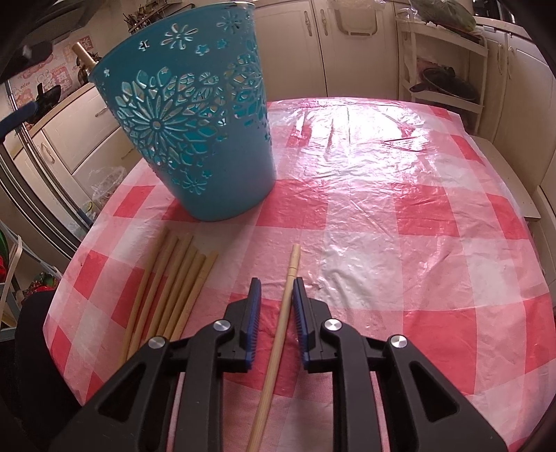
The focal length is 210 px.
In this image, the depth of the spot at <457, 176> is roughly 6.0 in.
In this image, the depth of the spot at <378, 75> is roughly 28.6 in.
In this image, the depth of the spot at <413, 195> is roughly 6.0 in.
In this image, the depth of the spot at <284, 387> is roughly 3.7 in.
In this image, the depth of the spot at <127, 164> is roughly 40.1 in.
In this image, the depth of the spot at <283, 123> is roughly 10.7 in.
